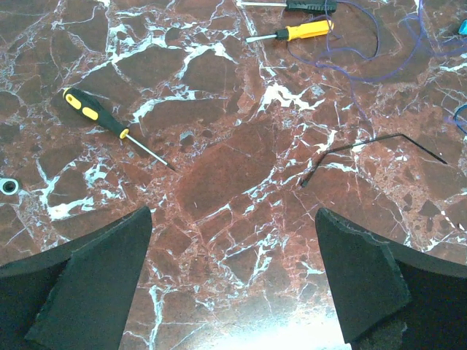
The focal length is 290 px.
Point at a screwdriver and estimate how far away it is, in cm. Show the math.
Position in the image: (317, 28)
Edge pixels: (247, 41), (333, 25)
Span in pixels = sqrt((333 - 247)**2 + (41 - 25)**2) = 87 px
Real span ~ 12.8 cm
Depth = focal length * real span / span in pixels = 290 * 12.8 / 87 = 42.7 cm
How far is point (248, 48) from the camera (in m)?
0.39
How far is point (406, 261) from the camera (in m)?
0.08
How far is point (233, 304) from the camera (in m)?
0.33
